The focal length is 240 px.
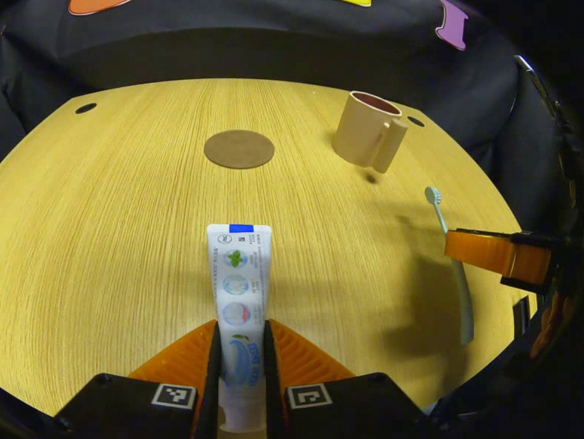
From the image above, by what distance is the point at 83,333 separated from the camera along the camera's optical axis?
11.2 cm

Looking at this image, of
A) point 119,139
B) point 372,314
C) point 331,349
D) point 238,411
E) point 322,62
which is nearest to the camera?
point 238,411

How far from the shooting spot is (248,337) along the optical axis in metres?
0.115

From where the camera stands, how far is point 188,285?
0.548 feet

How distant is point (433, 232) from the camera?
0.878 ft

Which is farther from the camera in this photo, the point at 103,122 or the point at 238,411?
the point at 103,122

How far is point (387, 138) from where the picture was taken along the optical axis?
9.85 inches

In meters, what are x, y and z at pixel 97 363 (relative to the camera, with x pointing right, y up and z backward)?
(-0.140, -0.125, -0.101)

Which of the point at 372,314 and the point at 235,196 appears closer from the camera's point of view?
the point at 372,314

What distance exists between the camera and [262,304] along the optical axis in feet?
0.404

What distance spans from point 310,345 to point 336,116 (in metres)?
0.439

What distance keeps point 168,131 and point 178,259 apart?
23.6 centimetres

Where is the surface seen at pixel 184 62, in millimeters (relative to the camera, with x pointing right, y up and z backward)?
(-233, 441, -417)

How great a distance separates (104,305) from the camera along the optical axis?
0.134 m

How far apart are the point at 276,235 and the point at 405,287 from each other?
0.140m

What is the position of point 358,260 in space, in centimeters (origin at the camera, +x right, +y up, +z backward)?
(6.4, -4.3, -21.7)

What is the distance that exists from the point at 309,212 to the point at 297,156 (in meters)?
0.106

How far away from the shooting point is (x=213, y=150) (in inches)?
10.85

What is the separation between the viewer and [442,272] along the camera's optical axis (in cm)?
23.1

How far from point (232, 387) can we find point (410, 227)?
25.5cm

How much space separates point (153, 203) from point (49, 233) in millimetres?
130

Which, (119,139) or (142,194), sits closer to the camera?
(142,194)

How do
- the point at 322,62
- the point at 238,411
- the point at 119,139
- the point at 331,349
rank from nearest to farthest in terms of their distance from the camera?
1. the point at 238,411
2. the point at 331,349
3. the point at 119,139
4. the point at 322,62
